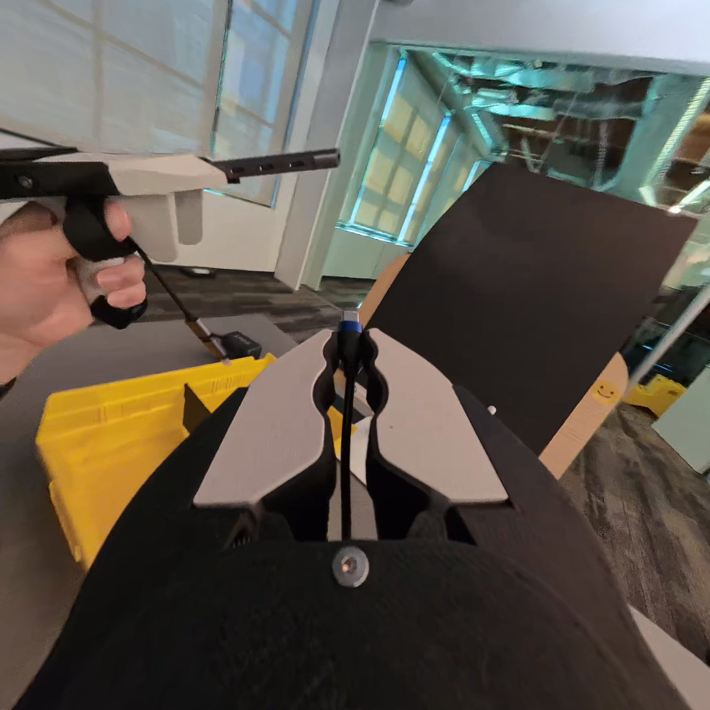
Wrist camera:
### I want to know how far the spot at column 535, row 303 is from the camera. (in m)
0.40

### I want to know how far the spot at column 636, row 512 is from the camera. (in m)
2.03

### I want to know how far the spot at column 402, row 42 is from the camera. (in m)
2.61

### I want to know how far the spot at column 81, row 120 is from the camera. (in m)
1.99

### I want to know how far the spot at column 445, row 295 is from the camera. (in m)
0.45

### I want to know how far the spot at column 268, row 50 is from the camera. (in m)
2.57

